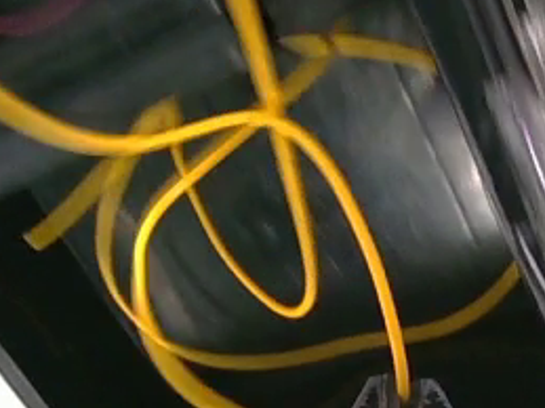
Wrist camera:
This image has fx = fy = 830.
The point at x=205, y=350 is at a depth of 0.27 meters.
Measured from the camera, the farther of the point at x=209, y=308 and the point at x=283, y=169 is the point at x=209, y=308.
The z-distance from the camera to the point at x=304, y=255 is 0.24 meters.
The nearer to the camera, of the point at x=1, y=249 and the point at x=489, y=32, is the point at x=489, y=32.
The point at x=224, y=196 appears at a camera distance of 0.25 meters.
